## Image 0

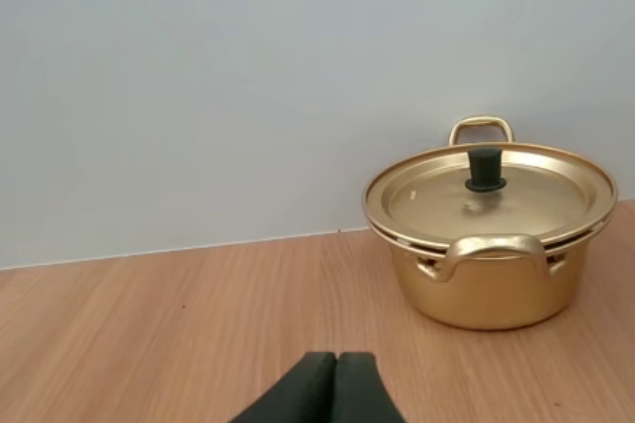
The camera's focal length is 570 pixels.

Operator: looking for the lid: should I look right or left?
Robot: right
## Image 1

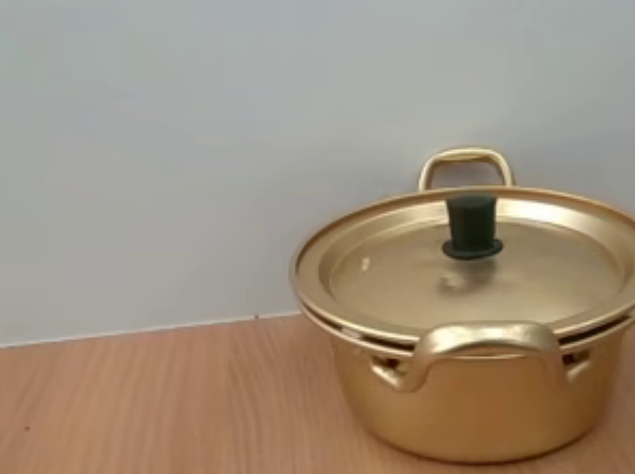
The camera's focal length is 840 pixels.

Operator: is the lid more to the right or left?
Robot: right
